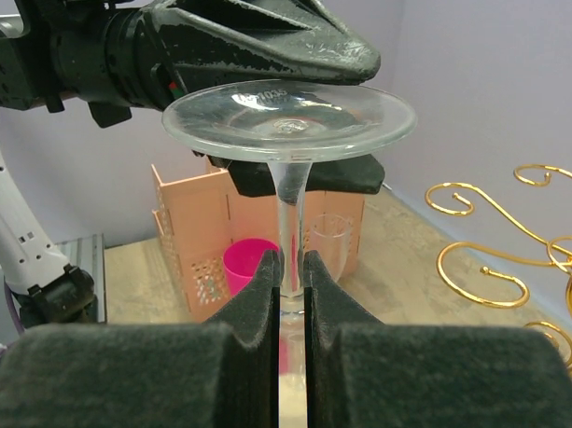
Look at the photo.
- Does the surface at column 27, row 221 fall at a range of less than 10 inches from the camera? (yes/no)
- no
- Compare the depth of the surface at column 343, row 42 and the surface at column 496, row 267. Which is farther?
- the surface at column 496, row 267
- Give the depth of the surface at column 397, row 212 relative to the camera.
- about 36.1 inches
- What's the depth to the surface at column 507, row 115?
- about 25.9 inches
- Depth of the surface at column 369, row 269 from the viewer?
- about 28.9 inches
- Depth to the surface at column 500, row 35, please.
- about 25.1 inches
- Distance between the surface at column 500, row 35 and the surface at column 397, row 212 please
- about 17.0 inches
